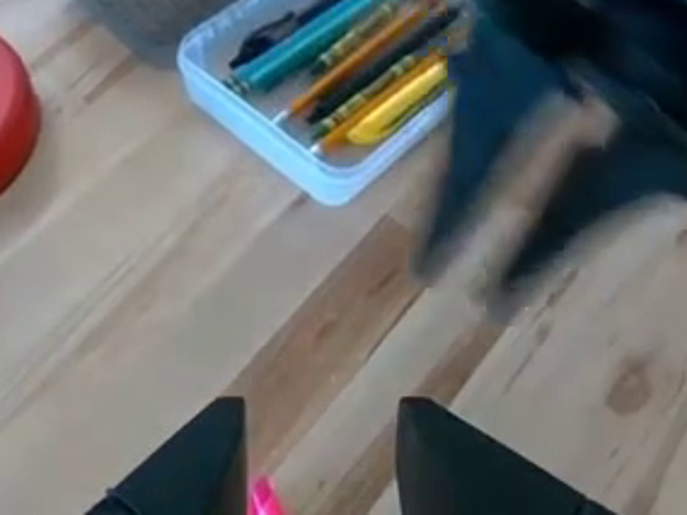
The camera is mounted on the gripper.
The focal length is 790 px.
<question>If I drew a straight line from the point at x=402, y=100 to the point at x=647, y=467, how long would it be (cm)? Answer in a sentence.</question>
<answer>The estimated distance from the point at x=647, y=467 to the point at x=402, y=100 is 23.9 cm.</answer>
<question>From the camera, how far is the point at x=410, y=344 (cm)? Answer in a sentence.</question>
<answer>The range from the camera to the point at x=410, y=344 is 39.6 cm.</answer>
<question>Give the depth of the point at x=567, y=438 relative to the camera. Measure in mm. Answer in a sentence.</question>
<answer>The distance between the lens and the point at x=567, y=438 is 380 mm.</answer>
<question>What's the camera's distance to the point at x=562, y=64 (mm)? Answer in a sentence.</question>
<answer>The depth of the point at x=562, y=64 is 256 mm.</answer>
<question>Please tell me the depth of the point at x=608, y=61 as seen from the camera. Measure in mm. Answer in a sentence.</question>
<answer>The camera sees the point at x=608, y=61 at a depth of 256 mm.</answer>
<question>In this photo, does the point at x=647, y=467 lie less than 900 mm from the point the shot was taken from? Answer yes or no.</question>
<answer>Yes.</answer>
